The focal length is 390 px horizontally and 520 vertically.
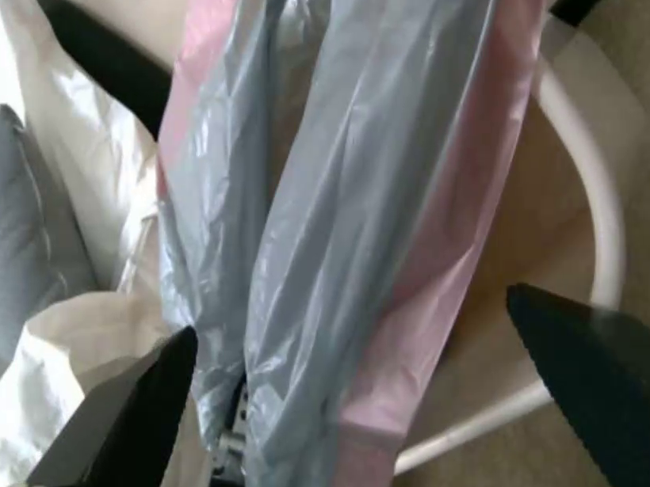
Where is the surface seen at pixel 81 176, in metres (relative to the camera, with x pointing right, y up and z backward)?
(-0.454, 0.093, -0.719)

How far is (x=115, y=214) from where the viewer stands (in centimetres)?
72.5

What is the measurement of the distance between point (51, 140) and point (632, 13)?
3.261 feet

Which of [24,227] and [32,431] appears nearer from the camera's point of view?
[32,431]

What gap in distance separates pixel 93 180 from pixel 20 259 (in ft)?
0.528

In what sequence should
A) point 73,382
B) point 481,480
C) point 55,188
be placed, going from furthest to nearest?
point 55,188, point 481,480, point 73,382

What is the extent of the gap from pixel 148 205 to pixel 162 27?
0.942 feet

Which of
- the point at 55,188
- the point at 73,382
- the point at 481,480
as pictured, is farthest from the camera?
the point at 55,188

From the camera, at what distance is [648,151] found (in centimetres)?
52.9

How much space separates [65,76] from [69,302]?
1.409 feet

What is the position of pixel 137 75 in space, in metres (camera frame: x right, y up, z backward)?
(-0.378, 0.254, -0.783)

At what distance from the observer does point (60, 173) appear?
716 millimetres

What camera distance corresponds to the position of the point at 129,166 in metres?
0.732

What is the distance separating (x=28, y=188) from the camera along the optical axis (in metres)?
0.656

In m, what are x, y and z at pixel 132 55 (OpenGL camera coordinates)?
(-0.387, 0.284, -0.783)

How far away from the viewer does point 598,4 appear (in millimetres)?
652

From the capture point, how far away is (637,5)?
59.5 centimetres

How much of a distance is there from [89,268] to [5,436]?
0.345 metres

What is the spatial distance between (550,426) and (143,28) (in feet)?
2.919

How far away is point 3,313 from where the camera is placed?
622 millimetres

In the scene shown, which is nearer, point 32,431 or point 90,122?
point 32,431

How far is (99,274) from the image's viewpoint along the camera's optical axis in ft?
2.426

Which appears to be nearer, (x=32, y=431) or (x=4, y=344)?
(x=32, y=431)
